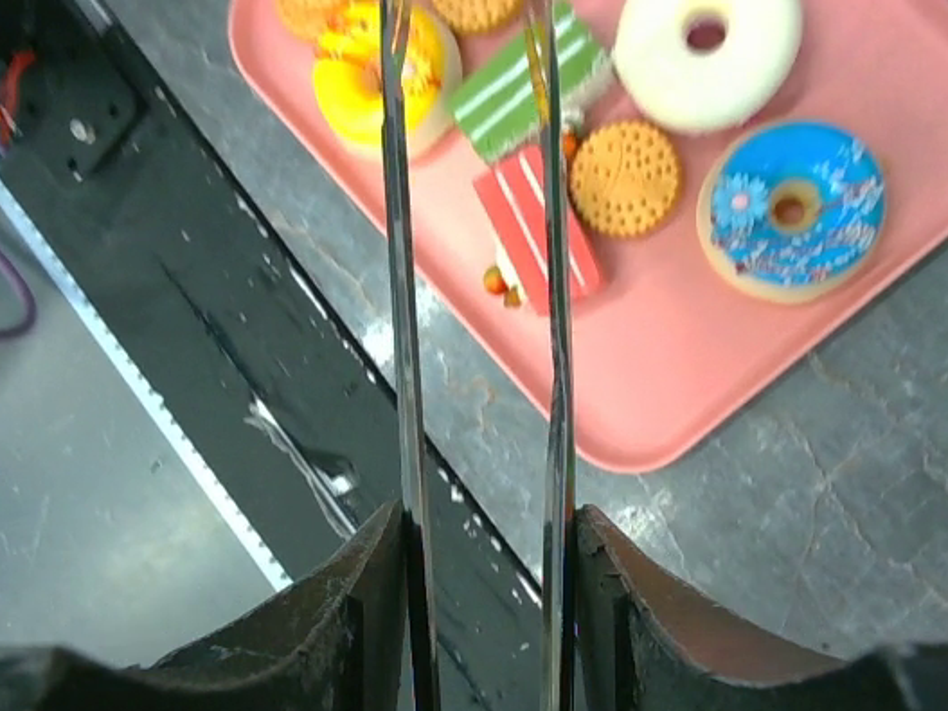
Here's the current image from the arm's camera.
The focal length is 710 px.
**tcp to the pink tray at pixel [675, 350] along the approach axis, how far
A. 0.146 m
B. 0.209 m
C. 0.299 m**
A.

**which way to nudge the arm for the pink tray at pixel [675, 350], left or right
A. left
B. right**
B.

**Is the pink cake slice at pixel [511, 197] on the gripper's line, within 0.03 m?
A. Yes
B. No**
B.

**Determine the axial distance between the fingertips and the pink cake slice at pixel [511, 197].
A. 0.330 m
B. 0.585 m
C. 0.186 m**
C.

